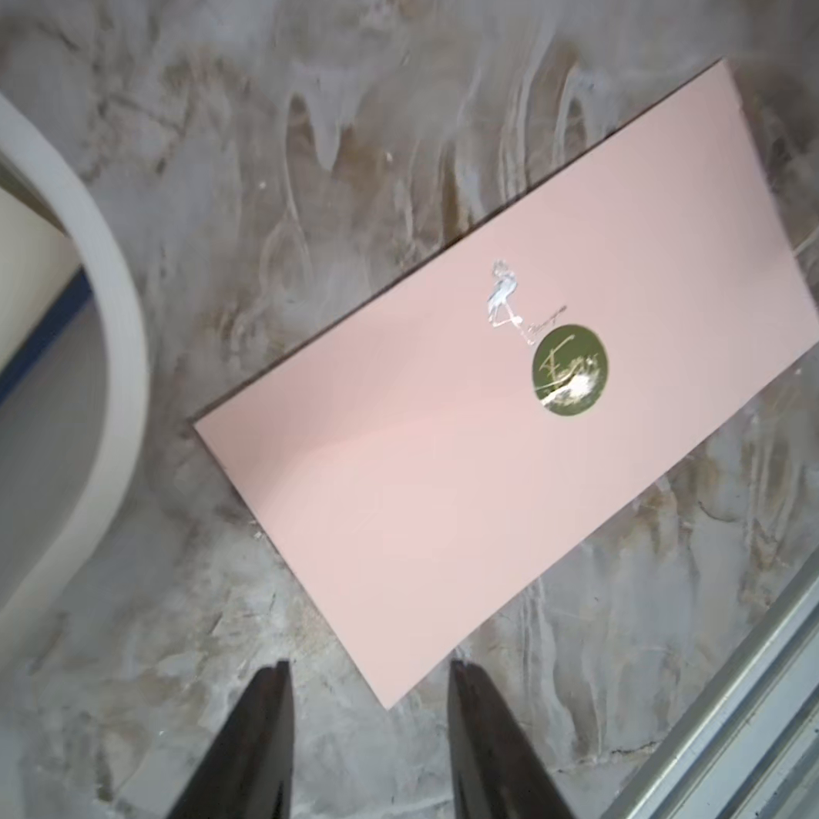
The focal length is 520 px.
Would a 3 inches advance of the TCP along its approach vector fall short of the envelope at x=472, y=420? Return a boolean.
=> true
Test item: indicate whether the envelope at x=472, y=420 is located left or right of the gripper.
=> From what I can see, right.
